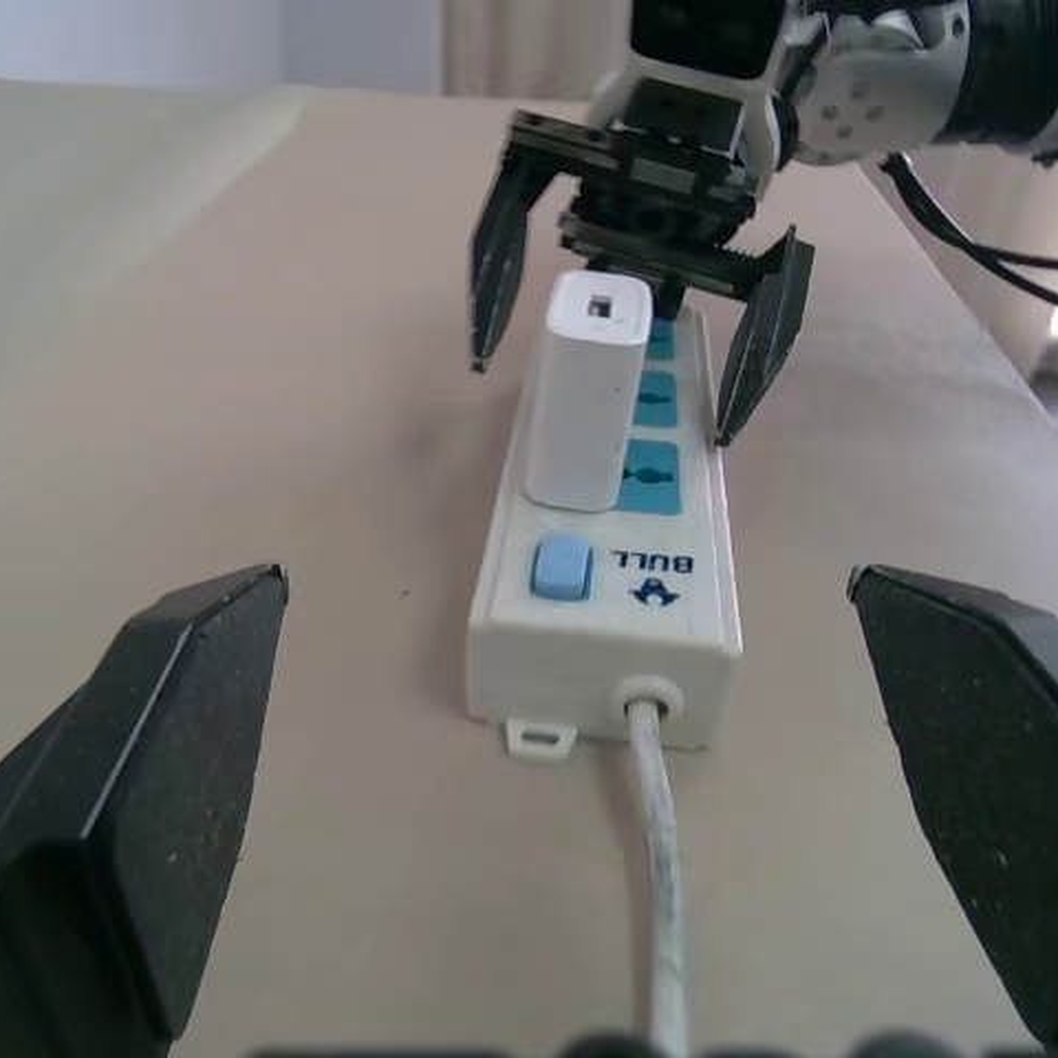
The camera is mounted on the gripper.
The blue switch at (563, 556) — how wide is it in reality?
~1.2 cm

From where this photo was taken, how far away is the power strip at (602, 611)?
~18.0 cm

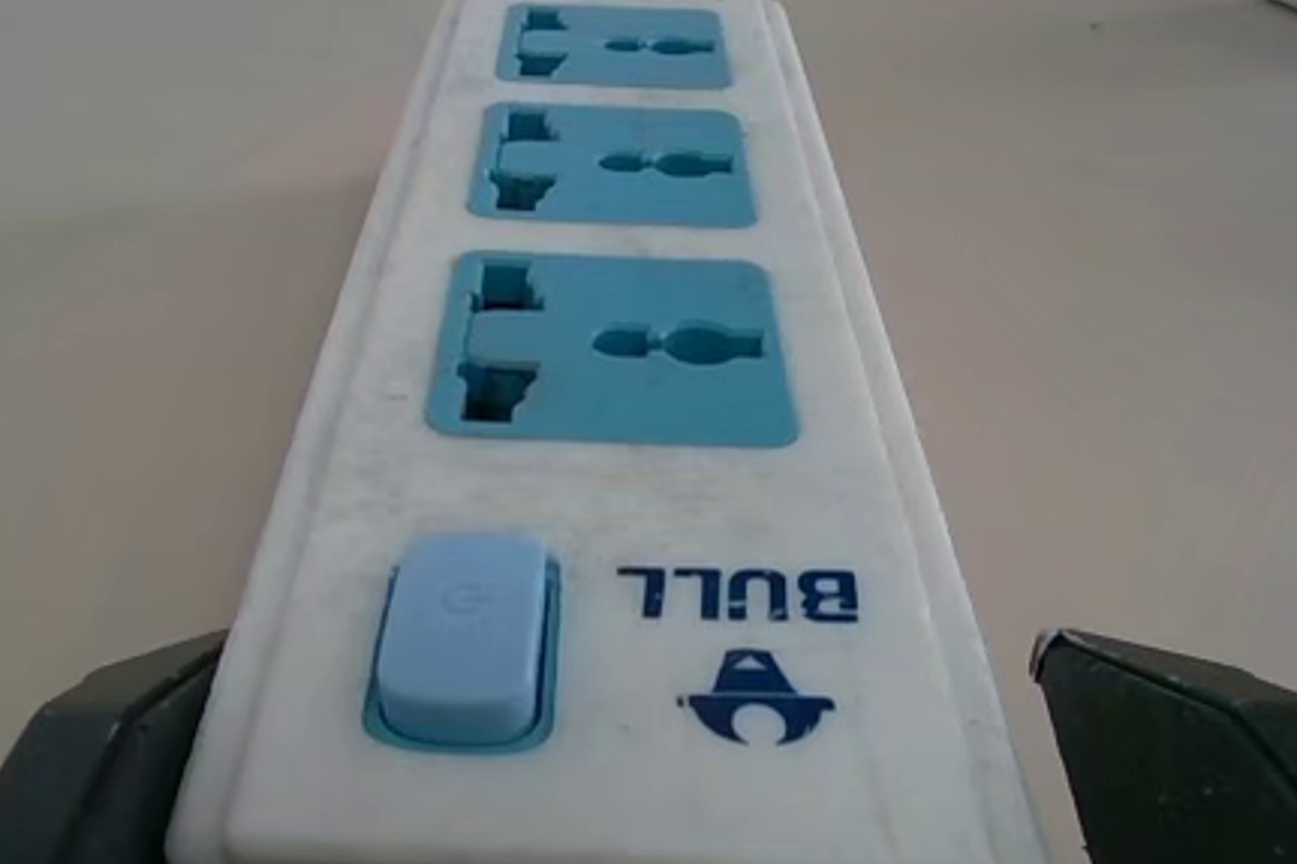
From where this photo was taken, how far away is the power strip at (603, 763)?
~7.5 cm

